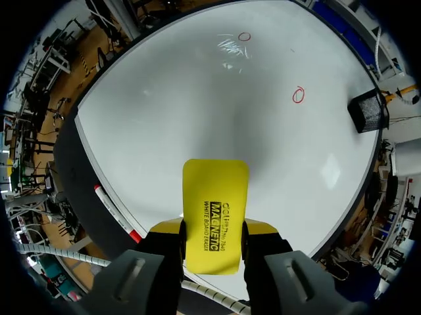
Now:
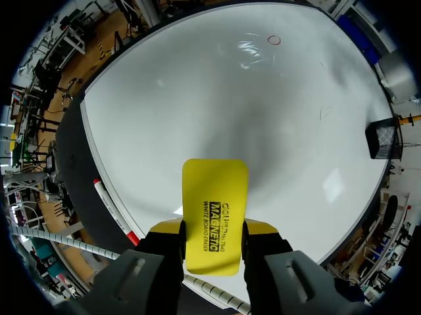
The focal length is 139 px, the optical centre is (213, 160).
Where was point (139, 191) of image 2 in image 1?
[139, 192]
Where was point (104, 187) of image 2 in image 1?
[105, 191]
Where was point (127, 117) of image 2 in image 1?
[121, 125]
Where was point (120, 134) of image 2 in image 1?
[116, 142]
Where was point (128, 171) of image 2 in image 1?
[127, 175]
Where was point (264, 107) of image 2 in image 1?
[245, 101]
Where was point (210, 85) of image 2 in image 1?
[193, 87]
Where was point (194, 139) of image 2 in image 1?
[183, 137]
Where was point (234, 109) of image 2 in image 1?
[217, 105]
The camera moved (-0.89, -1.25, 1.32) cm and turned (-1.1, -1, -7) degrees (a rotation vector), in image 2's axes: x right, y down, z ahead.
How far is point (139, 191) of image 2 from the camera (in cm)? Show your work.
Same point in image 1: (139, 192)
Lens distortion: too large to triangulate
Depth ≈ 17.0 cm
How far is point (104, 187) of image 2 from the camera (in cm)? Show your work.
Same point in image 1: (105, 191)
Lens distortion: too large to triangulate
Depth ≈ 17.3 cm
